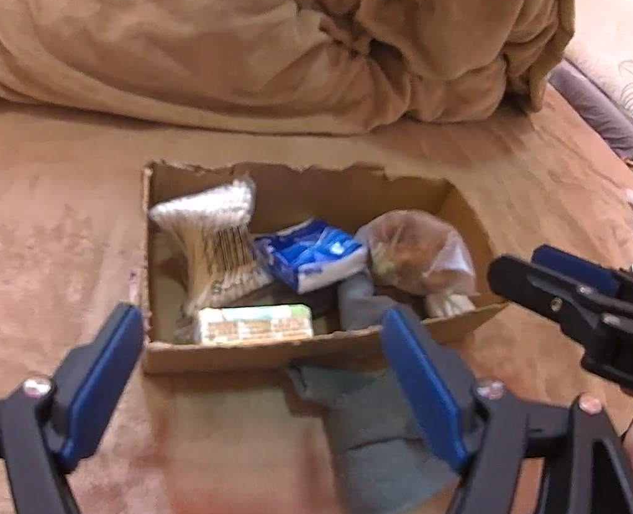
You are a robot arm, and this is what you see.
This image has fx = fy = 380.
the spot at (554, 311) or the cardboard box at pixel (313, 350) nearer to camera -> spot at (554, 311)
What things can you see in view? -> A cardboard box, a bag of cotton swabs, a blue and white packet, a small pale green box, a clear plastic bag with something brownish inside, grey cloth, a tan blanket and gripper jaws with blue pads
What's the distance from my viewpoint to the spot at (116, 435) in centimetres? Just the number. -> 18.3
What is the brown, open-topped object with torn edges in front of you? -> A cardboard box
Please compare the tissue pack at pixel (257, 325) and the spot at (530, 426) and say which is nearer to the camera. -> spot at (530, 426)
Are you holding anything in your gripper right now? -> No, your gripper's jaws are open and not holding anything.
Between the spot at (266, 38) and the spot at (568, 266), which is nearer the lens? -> spot at (568, 266)
